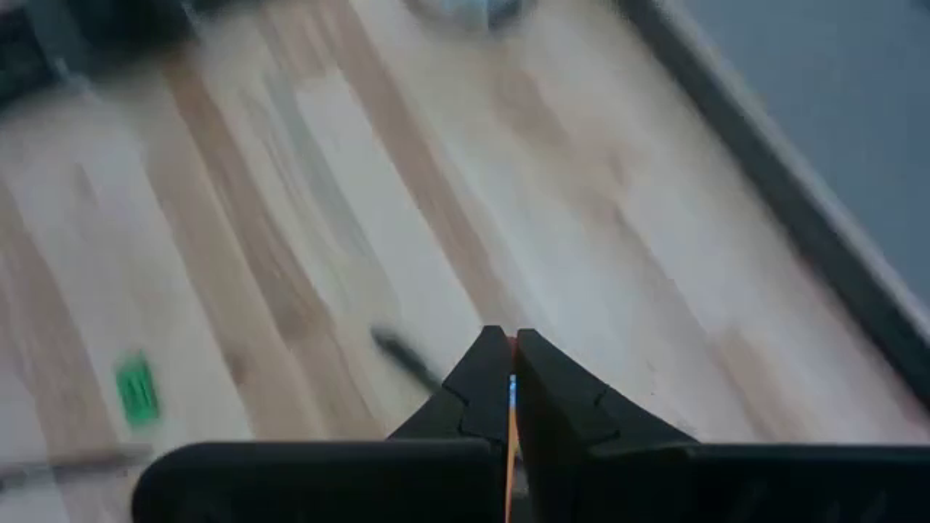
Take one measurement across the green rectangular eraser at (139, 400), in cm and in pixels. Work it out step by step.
Actual span ≈ 4.9 cm
Edges: (129, 359), (145, 424)
Span in the image = √((145 - 129)² + (424 - 359)²) = 67 px
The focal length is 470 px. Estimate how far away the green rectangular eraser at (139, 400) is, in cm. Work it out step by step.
Depth = focal length · actual span / span in the image = 470 · 4.9 / 67 = 34.4 cm
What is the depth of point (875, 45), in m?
0.38
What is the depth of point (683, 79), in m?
0.37
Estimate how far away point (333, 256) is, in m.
0.36
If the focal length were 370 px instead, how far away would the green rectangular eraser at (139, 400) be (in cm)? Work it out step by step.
Depth = focal length · actual span / span in the image = 370 · 4.9 / 67 = 27.1 cm
